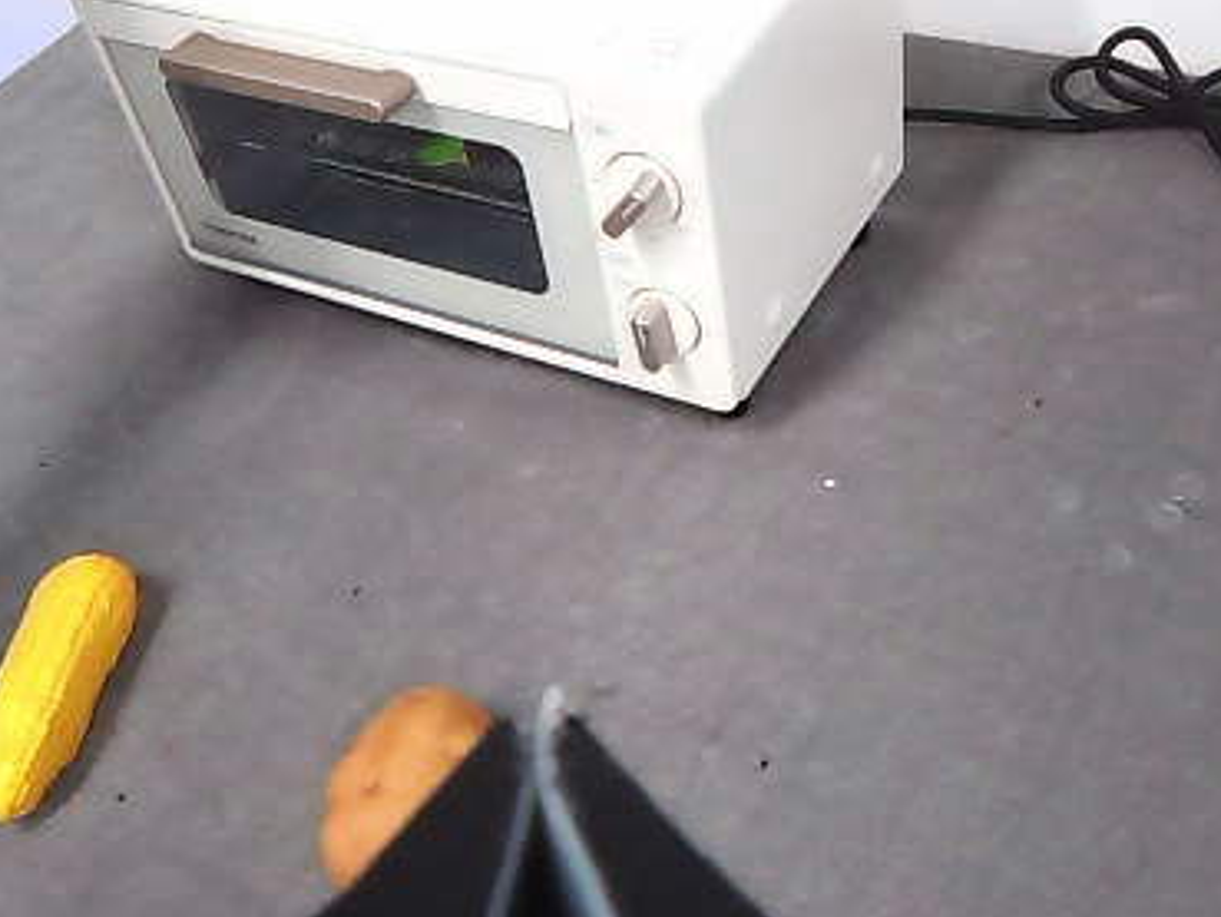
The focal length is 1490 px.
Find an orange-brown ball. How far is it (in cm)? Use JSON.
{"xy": [405, 769], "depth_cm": 57.1}
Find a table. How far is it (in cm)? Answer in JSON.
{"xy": [1113, 571], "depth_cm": 64.3}
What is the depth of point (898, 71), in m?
0.766
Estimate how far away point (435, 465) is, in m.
0.758
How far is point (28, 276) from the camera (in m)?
0.932
